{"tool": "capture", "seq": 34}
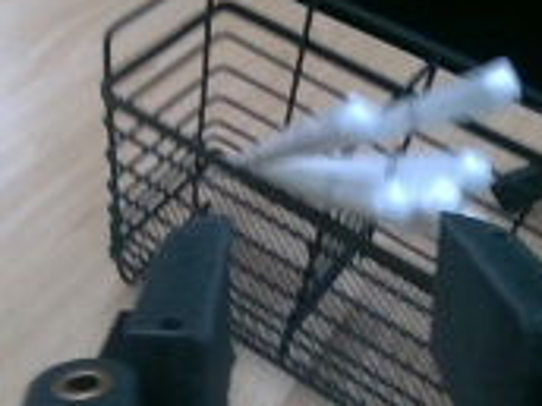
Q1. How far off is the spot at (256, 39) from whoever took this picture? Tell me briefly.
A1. About 511 mm from the camera.

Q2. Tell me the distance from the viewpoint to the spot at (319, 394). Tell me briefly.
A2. The depth is 318 mm.

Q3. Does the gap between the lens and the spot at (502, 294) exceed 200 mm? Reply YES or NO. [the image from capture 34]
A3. NO

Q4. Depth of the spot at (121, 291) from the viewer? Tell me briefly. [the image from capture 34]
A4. That's 343 mm.

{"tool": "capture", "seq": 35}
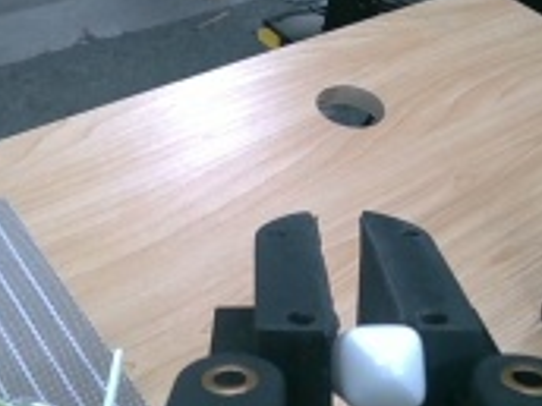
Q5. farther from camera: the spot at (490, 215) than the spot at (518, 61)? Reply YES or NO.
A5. NO

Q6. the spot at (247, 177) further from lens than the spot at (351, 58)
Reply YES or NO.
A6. NO

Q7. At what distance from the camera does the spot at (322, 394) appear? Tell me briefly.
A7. About 77 mm.

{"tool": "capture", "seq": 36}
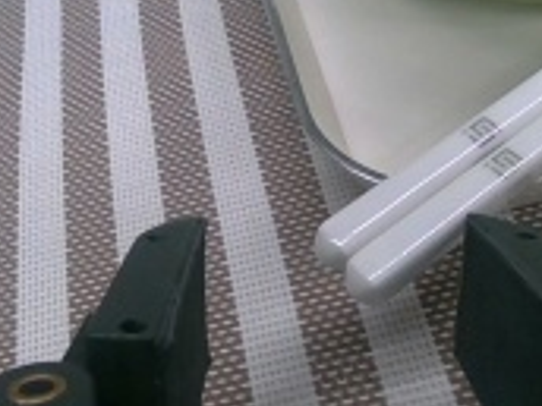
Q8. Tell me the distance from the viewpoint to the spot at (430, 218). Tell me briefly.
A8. Close to 96 mm.

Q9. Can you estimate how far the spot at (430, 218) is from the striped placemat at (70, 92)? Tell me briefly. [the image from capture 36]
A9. Approximately 114 mm.

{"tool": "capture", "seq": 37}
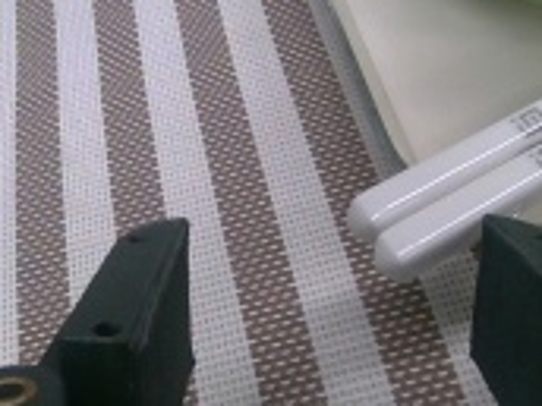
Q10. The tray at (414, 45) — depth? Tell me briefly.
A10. It's 159 mm away.

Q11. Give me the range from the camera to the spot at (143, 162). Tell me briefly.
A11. The camera is 156 mm from the spot at (143, 162).

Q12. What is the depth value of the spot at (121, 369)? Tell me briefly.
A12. Roughly 68 mm.

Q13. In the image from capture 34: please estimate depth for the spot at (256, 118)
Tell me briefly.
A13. That's 447 mm.

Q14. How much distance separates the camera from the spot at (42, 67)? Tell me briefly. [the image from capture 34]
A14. About 454 mm from the camera.

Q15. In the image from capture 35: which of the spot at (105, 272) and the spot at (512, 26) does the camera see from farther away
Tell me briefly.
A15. The spot at (512, 26) sits farther back.

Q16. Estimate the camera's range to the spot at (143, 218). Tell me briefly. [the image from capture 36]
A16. It's roughly 149 mm from the lens.

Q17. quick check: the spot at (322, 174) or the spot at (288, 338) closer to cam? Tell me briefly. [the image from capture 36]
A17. That's the spot at (288, 338).

